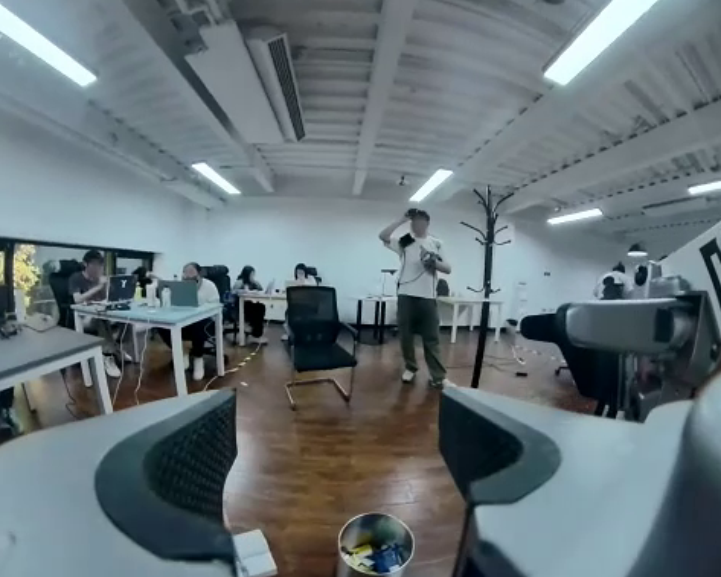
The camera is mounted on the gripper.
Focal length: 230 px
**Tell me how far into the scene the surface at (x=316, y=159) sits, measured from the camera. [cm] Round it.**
329 cm

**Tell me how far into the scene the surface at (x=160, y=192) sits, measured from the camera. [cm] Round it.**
291 cm

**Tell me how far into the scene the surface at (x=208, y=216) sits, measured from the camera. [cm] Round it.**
397 cm

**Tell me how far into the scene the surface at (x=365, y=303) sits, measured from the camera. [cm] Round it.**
439 cm

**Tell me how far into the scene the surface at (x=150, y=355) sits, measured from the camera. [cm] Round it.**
207 cm

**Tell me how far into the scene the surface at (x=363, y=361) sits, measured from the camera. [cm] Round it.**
283 cm

